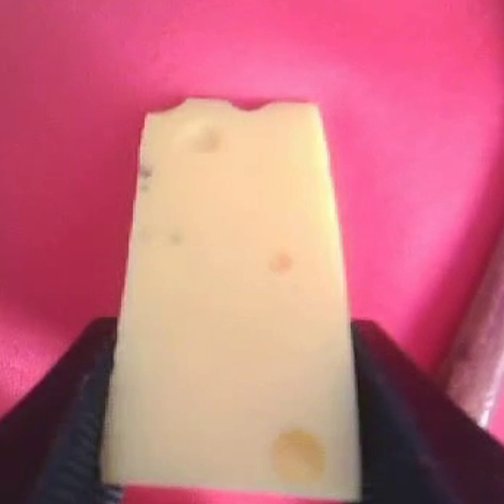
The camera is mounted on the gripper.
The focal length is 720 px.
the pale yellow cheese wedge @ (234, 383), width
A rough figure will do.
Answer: 3 centimeters.
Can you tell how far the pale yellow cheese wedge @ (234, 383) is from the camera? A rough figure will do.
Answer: 10 centimeters.
